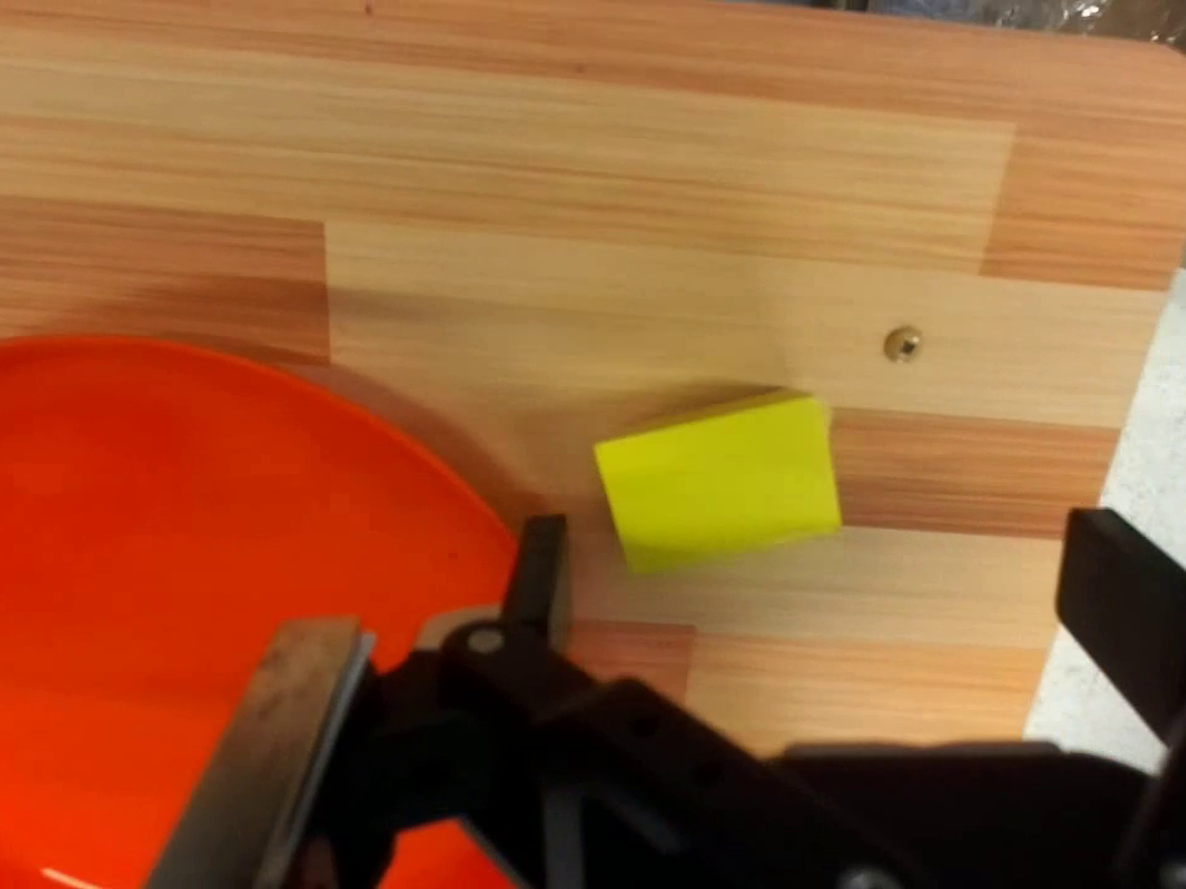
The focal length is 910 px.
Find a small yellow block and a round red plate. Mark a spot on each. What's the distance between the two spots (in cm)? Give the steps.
Small yellow block: pixel (718, 479), depth ≈ 18.3 cm
Round red plate: pixel (141, 501), depth ≈ 19.2 cm
Gap in the image plane ≈ 12.2 cm
Depth gap = 19.2 − 18.3 = 0.9 cm
Total distance = √(gap in the image plane² + depth gap²) = √(12.2² + 0.9²) = 12.2 cm
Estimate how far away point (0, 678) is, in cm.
20.8
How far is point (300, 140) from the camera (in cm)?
16.7
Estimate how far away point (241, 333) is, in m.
0.183
